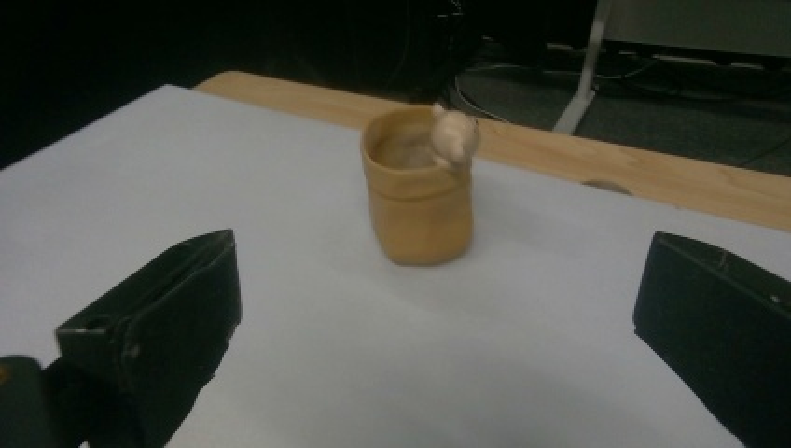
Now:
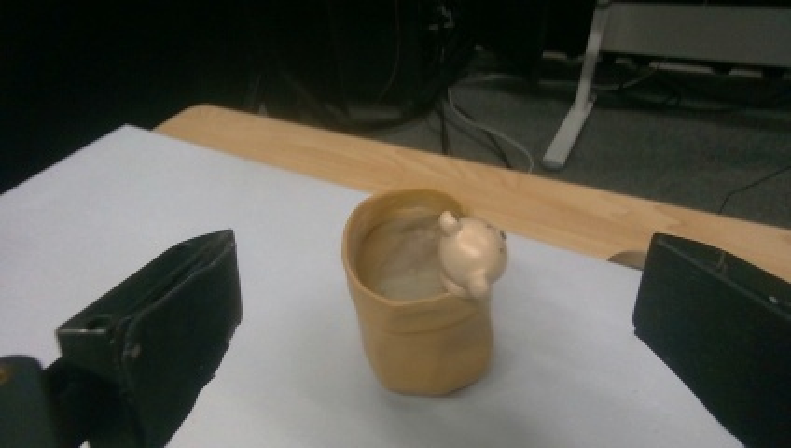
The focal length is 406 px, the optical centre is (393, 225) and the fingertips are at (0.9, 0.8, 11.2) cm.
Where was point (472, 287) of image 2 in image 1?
[453, 155]
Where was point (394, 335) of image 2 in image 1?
[397, 201]
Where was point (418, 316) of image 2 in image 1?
[415, 183]
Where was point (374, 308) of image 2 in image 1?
[381, 179]
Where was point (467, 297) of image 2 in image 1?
[451, 169]
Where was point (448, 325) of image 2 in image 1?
[437, 194]
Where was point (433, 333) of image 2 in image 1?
[426, 200]
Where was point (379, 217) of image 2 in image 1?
[388, 130]
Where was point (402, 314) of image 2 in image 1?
[402, 181]
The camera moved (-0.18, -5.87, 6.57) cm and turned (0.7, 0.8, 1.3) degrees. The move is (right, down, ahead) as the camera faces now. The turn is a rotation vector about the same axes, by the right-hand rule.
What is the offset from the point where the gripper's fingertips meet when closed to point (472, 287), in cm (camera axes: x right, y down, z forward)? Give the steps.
Same point in image 1: (453, 155)
Lens distortion: small
Corrected for the turn = (453, 155) rotated by (-0.7, -0.8, -1.3) degrees = (446, 159)
Parallax in y = 159 − 287 = -128 px
Pixels from centre = 159 − 225 = -66 px
Depth = (focal length × move down − pixels from centre × move ahead) / parallax = (406 × (-5.87) − (-66) × 6.57) / (-128) = (-2383.22 − (-433.62)) / (-128) = -1949.6 / (-128) = 15.2 cm
Right of the camera = (x − centre x) × depth / focal length = (472 − 393) × 15.2 / 406 = 3.0 cm
Down from the camera = (y − centre y) × depth / focal length = (287 − 225) × 15.2 / 406 = 2.3 cm
Offset = (right, down, depth) − fingertips = (3.0, 2.3, 15.2) − (0.9, 0.8, 11.2) = (2.1, 1.5, 4.0) cm
If I closed now, would that point be between the fingertips? no
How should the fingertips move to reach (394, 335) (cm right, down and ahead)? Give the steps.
Same point in image 1: (397, 201)
Lens distortion: small
Corrected for the turn = (397, 201) rotated by (-0.7, -0.8, -1.3) degrees = (391, 206)
Parallax in y = 206 − 335 = -129 px
Pixels from centre = 206 − 225 = -19 px
Depth = (focal length × move down − pixels from centre × move ahead) / parallax = (406 × (-5.87) − (-19) × 6.57) / (-129) = (-2383.22 − (-124.83)) / (-129) = -2258.39 / (-129) = 17.5 cm
Right of the camera = (x − centre x) × depth / focal length = (394 − 393) × 17.5 / 406 = 0.0 cm
Down from the camera = (y − centre y) × depth / focal length = (335 − 225) × 17.5 / 406 = 4.7 cm
Offset = (right, down, depth) − fingertips = (0.0, 4.7, 17.5) − (0.9, 0.8, 11.2) = (-0.9, 3.9, 6.3) cm
If I closed now, would that point be between the fingertips? no
